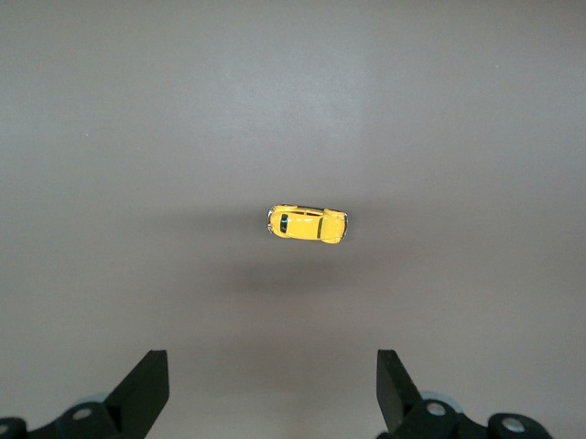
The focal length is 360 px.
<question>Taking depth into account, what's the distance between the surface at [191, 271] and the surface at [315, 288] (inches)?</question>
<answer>roughly 7.4 in</answer>
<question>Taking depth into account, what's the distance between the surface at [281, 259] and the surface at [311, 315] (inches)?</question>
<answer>roughly 4.0 in</answer>
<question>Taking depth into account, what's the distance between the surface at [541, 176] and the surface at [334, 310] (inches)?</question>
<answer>roughly 14.1 in</answer>
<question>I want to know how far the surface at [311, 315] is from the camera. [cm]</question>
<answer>Roughly 54.9 cm.</answer>
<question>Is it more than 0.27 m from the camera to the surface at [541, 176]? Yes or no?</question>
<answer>yes</answer>
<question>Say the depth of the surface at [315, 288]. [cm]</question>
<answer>Estimated at 54.0 cm.</answer>
